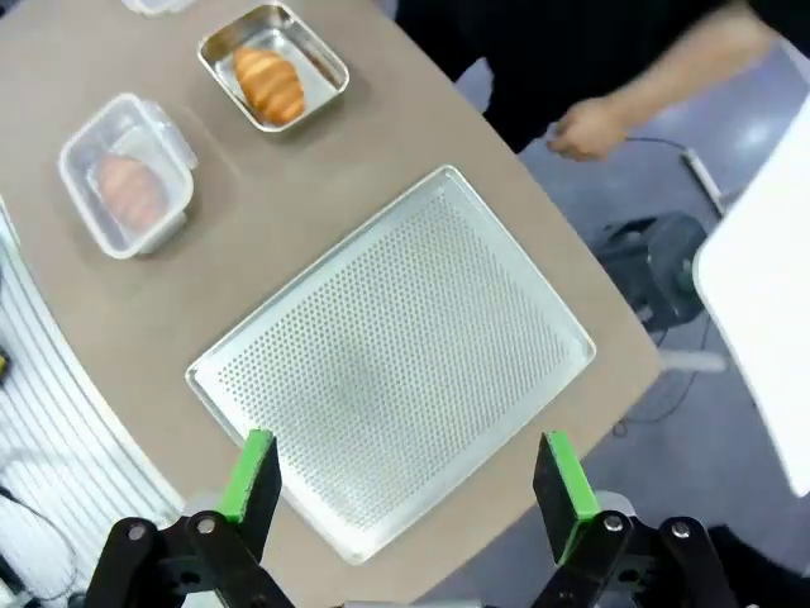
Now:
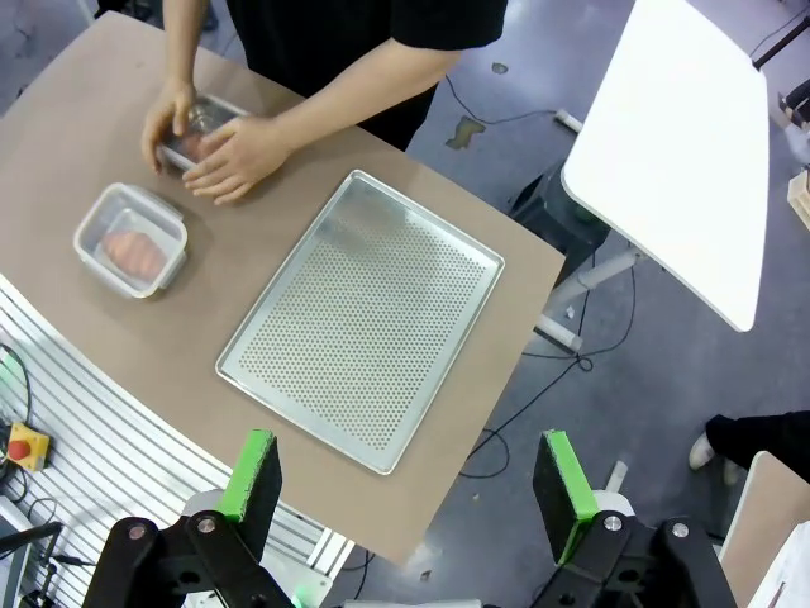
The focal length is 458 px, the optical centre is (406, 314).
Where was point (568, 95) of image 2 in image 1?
[706, 140]
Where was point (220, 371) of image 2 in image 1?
[191, 380]
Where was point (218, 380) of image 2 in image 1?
[186, 389]
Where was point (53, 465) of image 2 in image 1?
[4, 388]
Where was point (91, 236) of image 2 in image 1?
[83, 154]
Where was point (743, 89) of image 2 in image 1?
out of view
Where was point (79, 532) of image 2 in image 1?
[15, 466]
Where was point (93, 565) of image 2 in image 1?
[22, 505]
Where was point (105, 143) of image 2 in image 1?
[145, 36]
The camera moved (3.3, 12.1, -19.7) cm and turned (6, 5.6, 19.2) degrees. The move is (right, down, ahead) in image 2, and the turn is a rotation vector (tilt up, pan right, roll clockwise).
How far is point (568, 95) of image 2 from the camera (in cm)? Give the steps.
In image 1: (706, 140)
Lens distortion: too large to triangulate
Depth: about 206.8 cm
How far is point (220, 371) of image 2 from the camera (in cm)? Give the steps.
In image 1: (191, 380)
Lens distortion: too large to triangulate
Depth: about 64.2 cm
